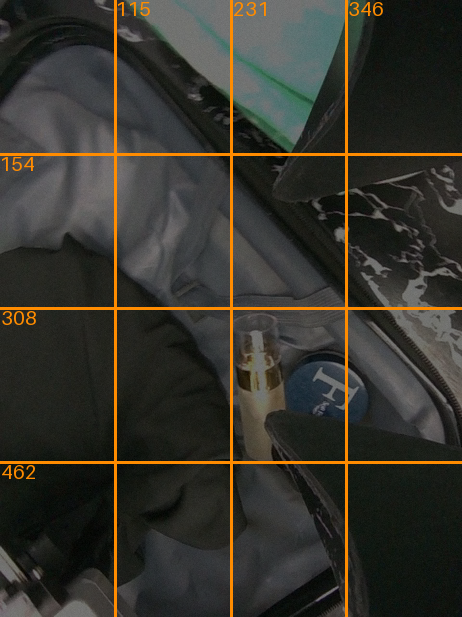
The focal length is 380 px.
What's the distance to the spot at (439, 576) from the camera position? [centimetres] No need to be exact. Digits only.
6
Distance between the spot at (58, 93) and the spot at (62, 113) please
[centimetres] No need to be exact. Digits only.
2
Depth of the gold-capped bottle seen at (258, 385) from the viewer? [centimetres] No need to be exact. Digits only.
28
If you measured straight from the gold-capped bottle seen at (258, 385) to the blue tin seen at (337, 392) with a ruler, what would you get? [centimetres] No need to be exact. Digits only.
6
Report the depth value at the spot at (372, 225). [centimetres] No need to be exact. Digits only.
32
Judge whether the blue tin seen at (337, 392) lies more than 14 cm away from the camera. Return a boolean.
True
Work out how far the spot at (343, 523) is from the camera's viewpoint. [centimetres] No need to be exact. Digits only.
8
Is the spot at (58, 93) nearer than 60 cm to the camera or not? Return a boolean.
True
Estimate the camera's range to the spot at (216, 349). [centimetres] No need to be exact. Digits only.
33
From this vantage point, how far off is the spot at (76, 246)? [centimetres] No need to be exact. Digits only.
33
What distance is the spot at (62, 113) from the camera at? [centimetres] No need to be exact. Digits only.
31
